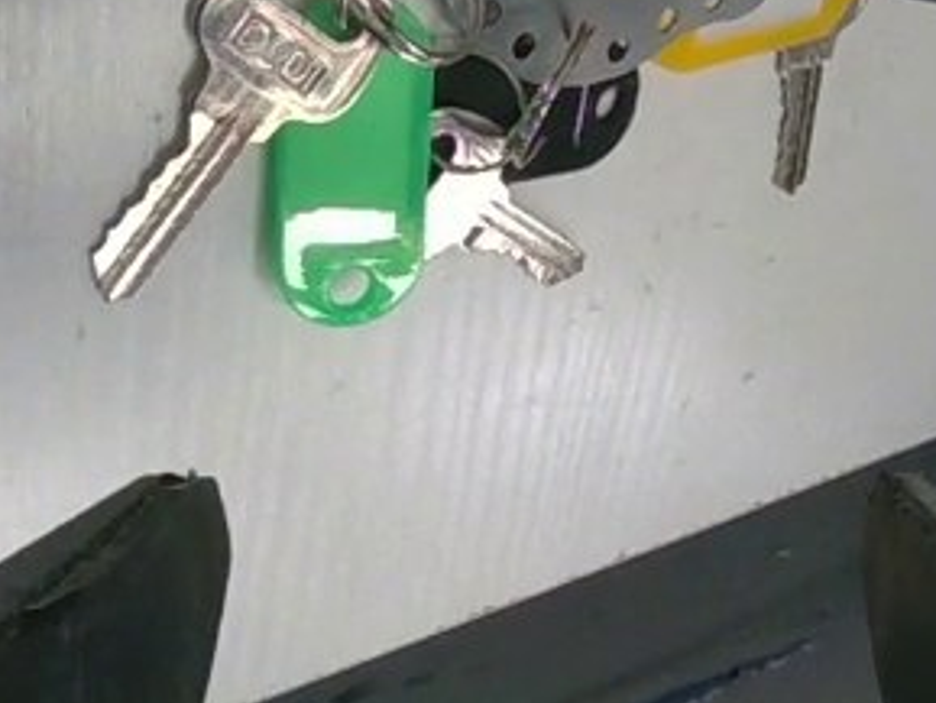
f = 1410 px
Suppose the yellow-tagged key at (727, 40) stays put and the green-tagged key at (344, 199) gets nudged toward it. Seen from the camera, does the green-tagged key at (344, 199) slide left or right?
Right.
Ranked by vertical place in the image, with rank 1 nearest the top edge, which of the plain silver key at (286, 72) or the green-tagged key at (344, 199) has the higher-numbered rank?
The green-tagged key.
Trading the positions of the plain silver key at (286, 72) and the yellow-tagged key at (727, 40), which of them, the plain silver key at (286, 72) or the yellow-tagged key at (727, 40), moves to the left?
The yellow-tagged key.
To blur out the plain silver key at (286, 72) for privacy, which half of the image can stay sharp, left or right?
Right.
